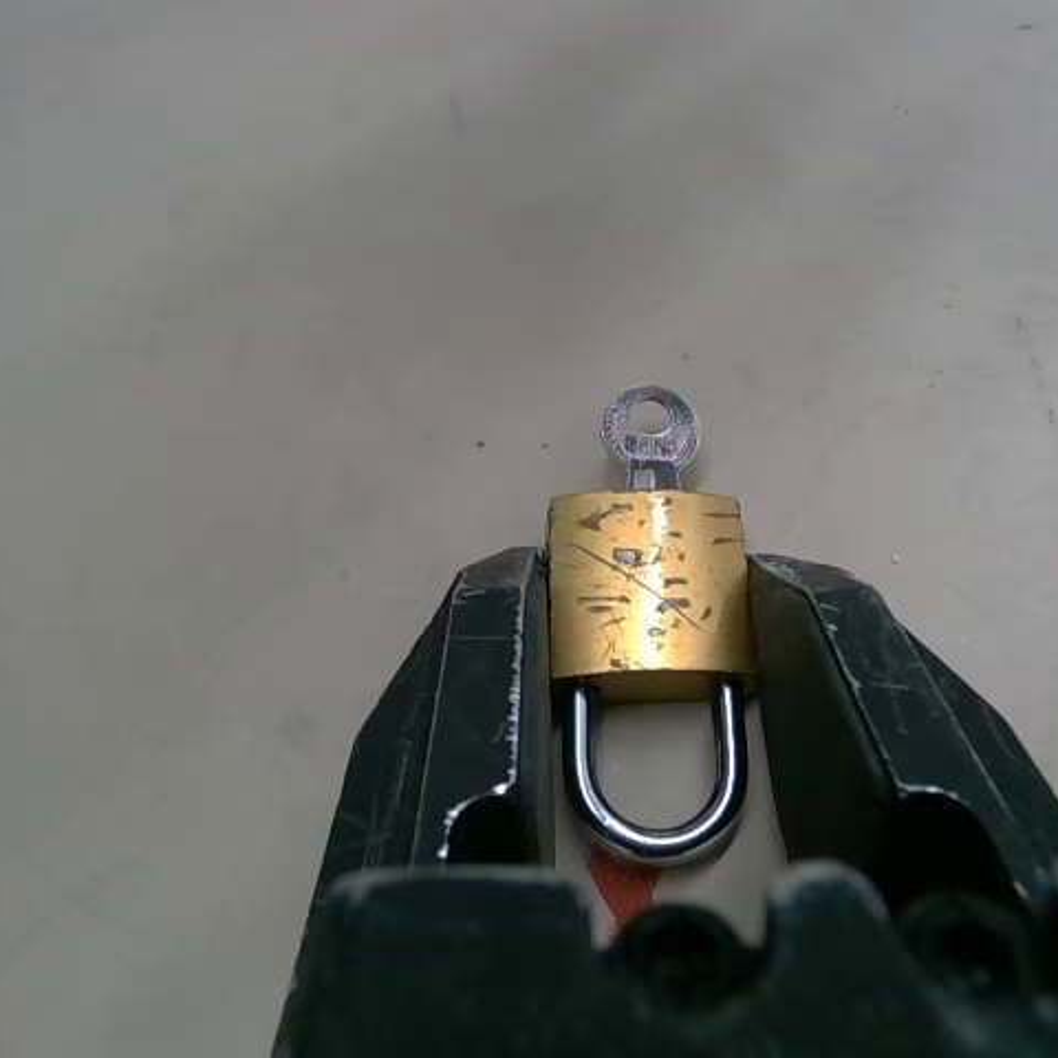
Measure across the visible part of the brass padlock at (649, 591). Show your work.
True size ≈ 5.7 cm
Edges: (642, 386), (660, 862)
Size in pixels = √((660 − 642)² + (862 − 386)²) = 476 px
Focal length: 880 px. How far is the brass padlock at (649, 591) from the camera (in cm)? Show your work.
Distance = focal length × true size ÷ size in pixels = 880 × 5.7 ÷ 476 = 10.5 cm
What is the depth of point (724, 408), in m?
0.114
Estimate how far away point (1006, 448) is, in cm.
11.3
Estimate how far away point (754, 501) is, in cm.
10.7
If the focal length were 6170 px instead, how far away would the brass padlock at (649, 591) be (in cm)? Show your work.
Distance = focal length × true size ÷ size in pixels = 6170 × 5.7 ÷ 476 = 73.9 cm
